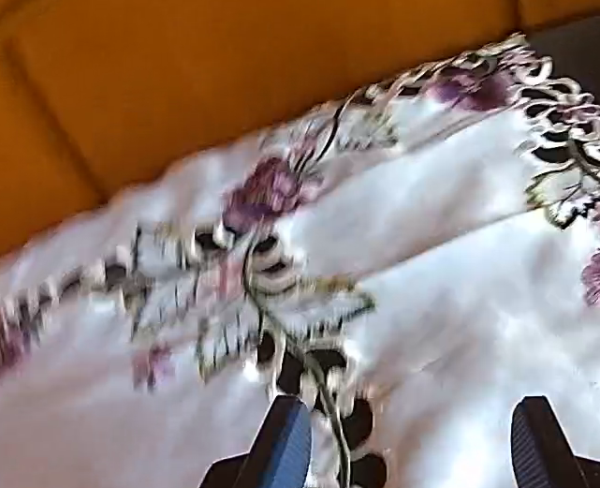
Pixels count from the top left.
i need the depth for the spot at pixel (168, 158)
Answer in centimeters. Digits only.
45.7

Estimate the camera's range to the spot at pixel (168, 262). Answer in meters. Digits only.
0.338

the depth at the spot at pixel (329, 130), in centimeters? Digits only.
36.9

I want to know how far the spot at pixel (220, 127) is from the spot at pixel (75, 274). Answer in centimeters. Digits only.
16.5

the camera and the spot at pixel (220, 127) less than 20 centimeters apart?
Nope.

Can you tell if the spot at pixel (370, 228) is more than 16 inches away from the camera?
Nope.

